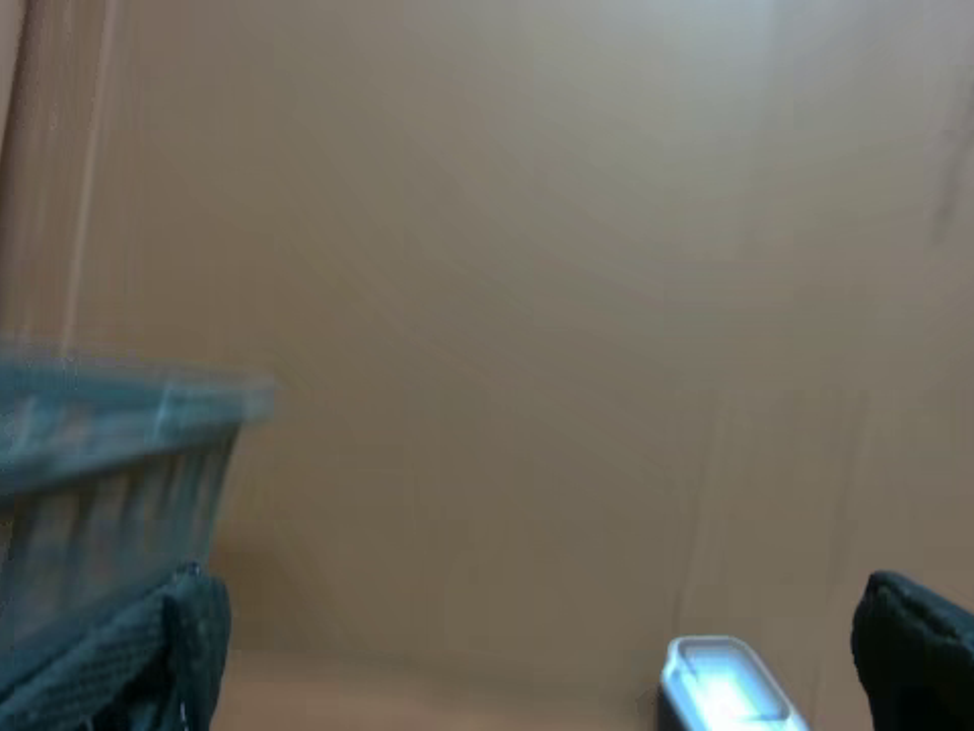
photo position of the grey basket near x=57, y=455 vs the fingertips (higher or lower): higher
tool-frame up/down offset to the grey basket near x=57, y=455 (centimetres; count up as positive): -6.3
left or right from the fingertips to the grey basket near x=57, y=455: left
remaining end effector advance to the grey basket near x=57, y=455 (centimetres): 13.0
